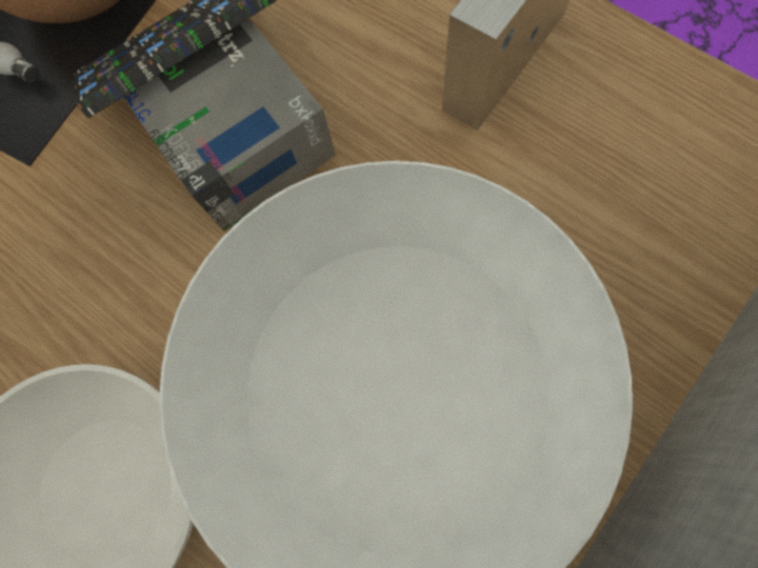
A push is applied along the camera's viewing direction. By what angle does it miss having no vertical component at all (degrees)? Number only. 74
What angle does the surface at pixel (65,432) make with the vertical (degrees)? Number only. 54
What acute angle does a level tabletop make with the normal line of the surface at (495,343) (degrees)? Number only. 90
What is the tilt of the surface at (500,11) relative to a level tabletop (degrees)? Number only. 0
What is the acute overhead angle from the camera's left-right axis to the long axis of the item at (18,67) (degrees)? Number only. 32
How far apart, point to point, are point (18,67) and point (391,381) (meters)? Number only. 0.370
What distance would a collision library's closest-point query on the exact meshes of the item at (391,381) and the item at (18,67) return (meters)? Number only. 0.258
